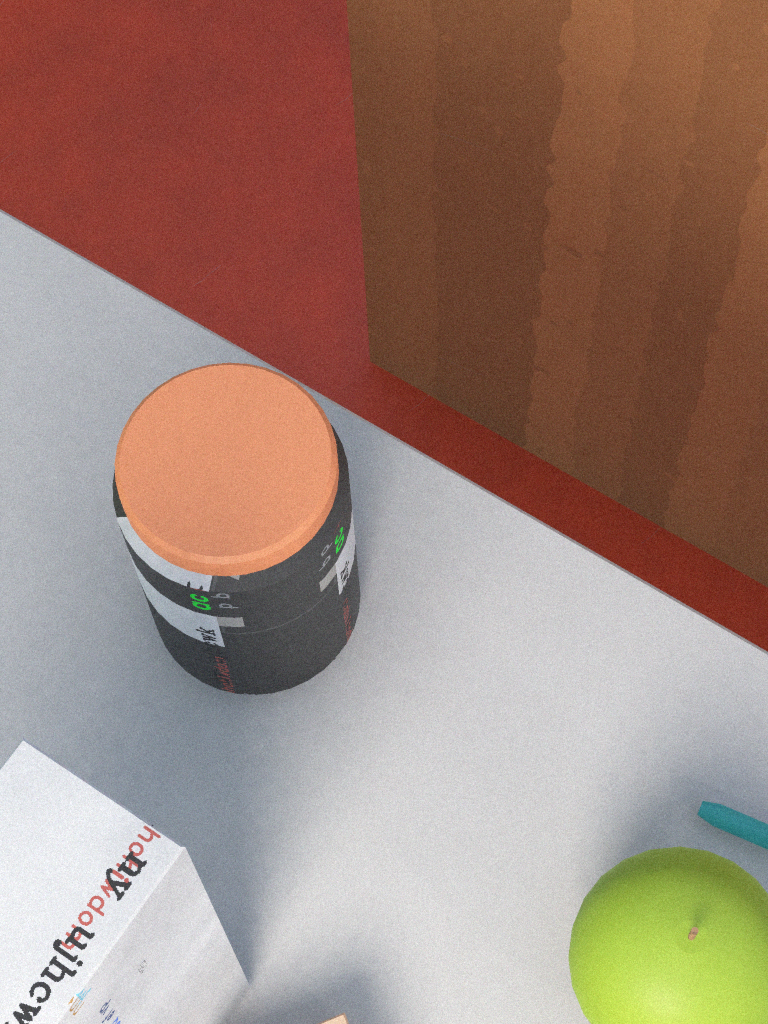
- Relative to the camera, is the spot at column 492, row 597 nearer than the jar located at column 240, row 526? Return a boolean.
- False
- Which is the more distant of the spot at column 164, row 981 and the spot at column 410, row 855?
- The farther one is the spot at column 410, row 855.
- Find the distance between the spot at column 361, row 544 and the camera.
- 838 mm.
